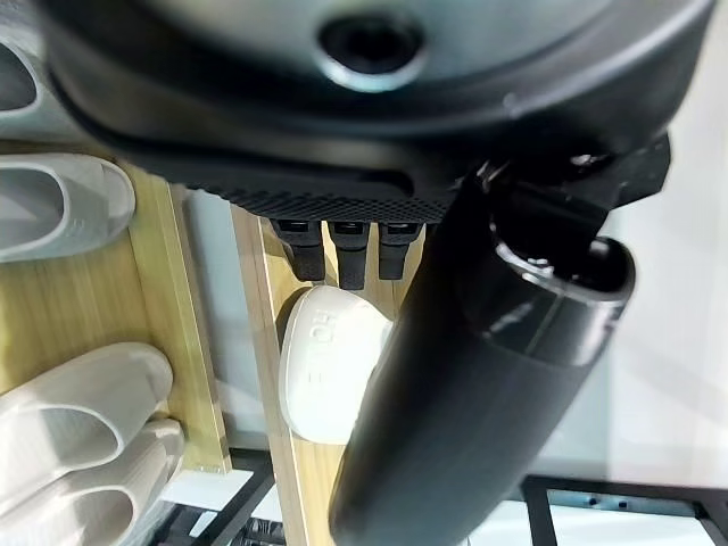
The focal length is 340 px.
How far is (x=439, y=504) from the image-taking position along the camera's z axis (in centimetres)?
7.1

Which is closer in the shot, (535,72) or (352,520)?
(535,72)

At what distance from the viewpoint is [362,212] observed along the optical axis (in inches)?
3.14

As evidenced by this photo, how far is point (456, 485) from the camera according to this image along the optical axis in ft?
0.222

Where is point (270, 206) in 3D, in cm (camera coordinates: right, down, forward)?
(-2.4, -1.8, 7.6)

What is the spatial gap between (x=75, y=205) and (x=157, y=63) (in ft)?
1.092

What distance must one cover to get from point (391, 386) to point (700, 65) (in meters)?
0.370

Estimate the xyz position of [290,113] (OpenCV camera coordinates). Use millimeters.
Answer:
(-12, -23, 46)

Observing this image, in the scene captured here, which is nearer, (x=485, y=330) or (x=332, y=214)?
(x=485, y=330)

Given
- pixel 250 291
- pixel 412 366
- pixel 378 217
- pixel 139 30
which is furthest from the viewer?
pixel 250 291

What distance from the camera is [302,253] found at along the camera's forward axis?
14.3 cm

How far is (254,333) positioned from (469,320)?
0.129m

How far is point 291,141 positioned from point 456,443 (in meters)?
0.058

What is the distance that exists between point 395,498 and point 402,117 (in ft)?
0.243

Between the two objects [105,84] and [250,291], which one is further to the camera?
[250,291]

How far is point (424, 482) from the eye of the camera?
0.227 feet

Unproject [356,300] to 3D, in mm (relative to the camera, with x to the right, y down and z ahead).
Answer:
(-12, 7, 170)

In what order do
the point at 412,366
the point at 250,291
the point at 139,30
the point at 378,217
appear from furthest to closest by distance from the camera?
the point at 250,291
the point at 378,217
the point at 412,366
the point at 139,30

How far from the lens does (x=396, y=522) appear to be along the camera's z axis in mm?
78

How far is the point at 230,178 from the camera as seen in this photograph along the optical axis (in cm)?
6.0

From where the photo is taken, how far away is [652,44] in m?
0.041

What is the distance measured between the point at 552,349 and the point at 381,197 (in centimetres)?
4.1

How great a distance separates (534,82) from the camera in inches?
1.71
